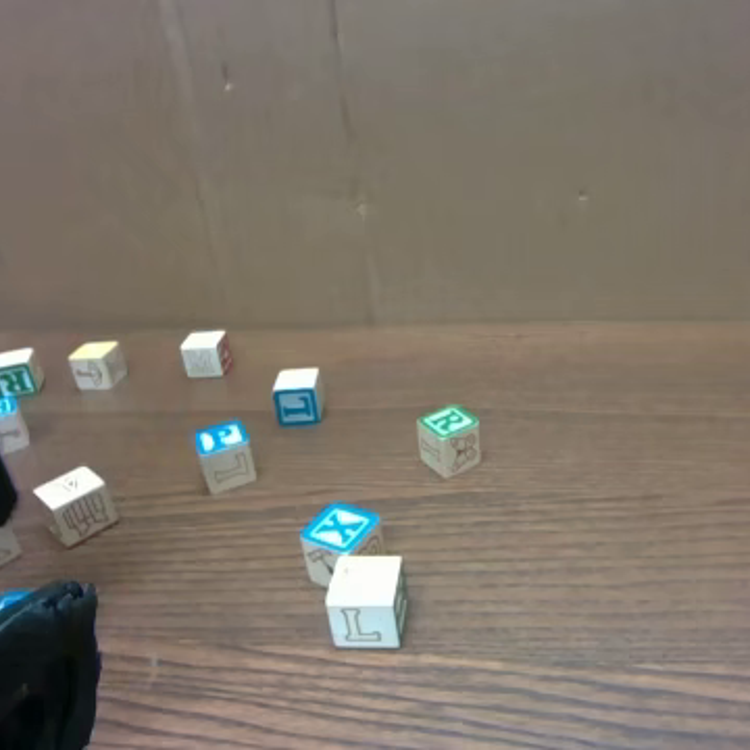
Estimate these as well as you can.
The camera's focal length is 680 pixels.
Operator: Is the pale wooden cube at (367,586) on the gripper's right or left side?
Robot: left
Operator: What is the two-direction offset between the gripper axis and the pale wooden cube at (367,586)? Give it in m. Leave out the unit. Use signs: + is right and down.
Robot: (-0.041, 0.142)
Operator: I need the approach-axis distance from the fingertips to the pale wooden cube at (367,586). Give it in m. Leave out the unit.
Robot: 0.163
